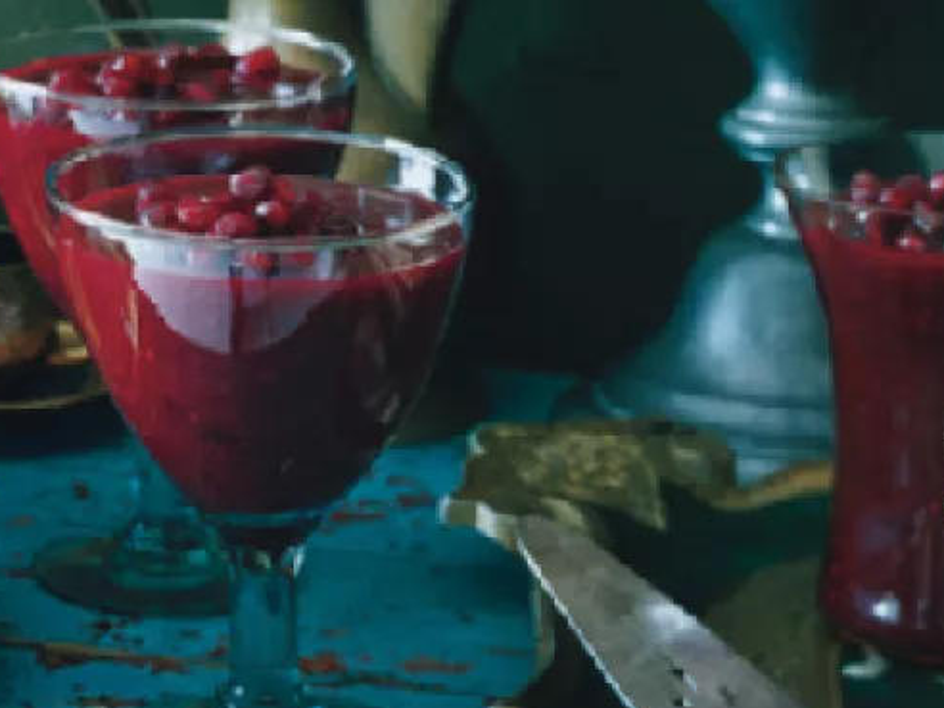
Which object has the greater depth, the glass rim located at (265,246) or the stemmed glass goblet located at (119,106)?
stemmed glass goblet

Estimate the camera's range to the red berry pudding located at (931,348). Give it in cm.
60.3

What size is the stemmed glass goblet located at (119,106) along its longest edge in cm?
13.7

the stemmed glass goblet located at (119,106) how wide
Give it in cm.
8.0

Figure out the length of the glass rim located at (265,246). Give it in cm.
8.5

